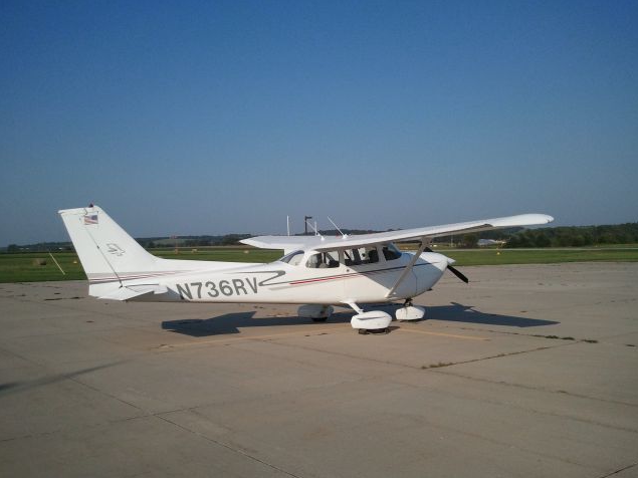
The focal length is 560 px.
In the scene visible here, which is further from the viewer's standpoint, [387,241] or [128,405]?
[387,241]

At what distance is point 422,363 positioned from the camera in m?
8.50

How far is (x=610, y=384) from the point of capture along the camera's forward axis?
710 cm

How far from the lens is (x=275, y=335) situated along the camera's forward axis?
1148 cm

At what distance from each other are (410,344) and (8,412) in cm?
638

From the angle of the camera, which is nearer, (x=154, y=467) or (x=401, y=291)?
(x=154, y=467)

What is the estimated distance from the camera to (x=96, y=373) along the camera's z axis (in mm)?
8339

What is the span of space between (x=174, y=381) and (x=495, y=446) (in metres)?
4.49

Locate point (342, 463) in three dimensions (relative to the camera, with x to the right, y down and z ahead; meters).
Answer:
(0.19, 1.86, 4.62)

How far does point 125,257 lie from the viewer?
35.7ft

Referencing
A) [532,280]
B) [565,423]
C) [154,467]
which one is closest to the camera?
[154,467]

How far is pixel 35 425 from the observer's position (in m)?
5.82

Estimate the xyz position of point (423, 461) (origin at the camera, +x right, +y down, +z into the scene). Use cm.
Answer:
(87, 185, 464)

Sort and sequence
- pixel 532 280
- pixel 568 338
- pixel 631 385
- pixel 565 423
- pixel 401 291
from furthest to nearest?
pixel 532 280 → pixel 401 291 → pixel 568 338 → pixel 631 385 → pixel 565 423

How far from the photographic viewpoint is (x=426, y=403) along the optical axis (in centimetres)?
633

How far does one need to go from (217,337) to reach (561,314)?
8.39 meters

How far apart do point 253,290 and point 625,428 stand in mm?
7441

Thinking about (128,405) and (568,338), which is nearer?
(128,405)

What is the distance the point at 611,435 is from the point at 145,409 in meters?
4.82

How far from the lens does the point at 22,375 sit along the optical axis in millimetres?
8300

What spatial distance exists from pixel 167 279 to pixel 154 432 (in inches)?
224

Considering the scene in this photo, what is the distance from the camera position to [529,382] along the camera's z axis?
7243 millimetres

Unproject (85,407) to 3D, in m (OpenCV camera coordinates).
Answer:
(-2.70, 1.95, 6.47)
